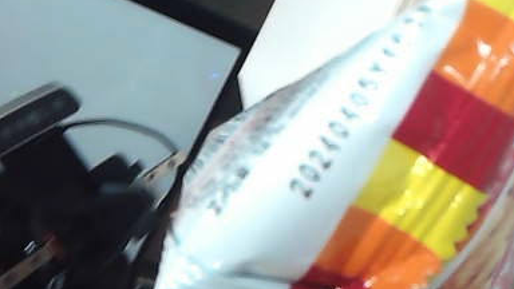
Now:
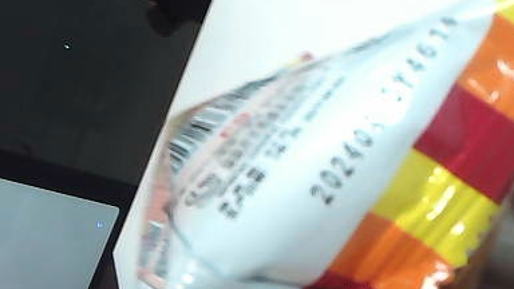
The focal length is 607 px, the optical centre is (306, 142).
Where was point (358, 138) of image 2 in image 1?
moved
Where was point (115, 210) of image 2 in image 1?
[236, 51]
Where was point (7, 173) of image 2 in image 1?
[147, 2]
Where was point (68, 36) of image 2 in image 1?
out of view
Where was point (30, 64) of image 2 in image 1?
out of view
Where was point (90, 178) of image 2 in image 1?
[216, 18]
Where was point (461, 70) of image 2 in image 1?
moved
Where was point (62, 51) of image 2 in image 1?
out of view
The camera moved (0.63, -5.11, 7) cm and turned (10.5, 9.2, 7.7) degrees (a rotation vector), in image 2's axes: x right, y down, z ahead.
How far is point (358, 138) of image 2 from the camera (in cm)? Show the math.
Match in image 1: it moved, so can't triangulate
Depth ≈ 8.4 cm
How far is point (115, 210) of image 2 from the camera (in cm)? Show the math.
Match in image 1: (236, 51)
Lens distortion: small
With the camera's turn undone = (236, 51) rotated by (-10.5, -9.2, -7.7) degrees = (131, 179)
Parallax in y = 179 − 210 = -31 px
Pixels from centre = 179 − 142 = 37 px
Depth = (focal length × move down − pixels from centre × move ahead) ÷ parallax = (607 × (-5.11) − 37 × 7) ÷ (-31) = (-3101.77 − 259) ÷ (-31) = -3360.77 ÷ (-31) = 108.4 cm
